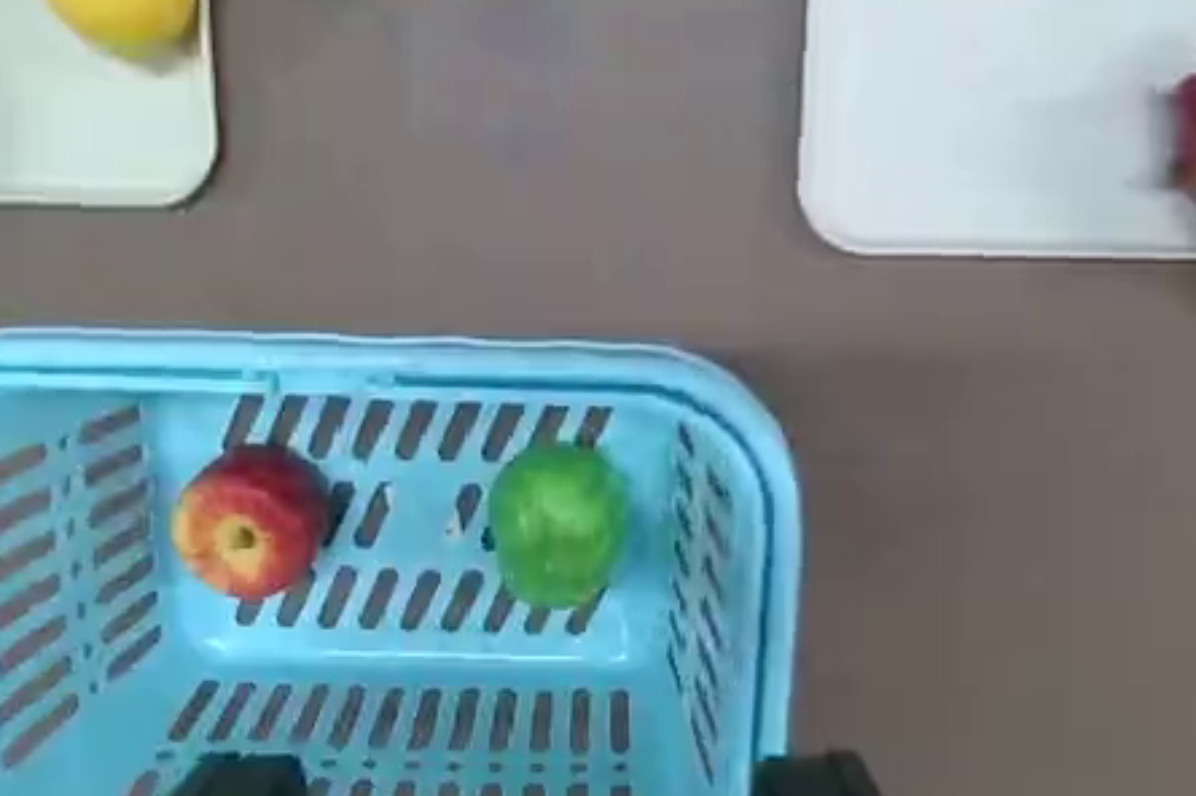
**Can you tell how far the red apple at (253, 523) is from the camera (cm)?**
~47 cm

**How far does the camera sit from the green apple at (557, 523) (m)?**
~0.46 m

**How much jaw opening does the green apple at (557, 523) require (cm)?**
~7 cm

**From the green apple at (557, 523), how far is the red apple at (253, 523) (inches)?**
~5 in

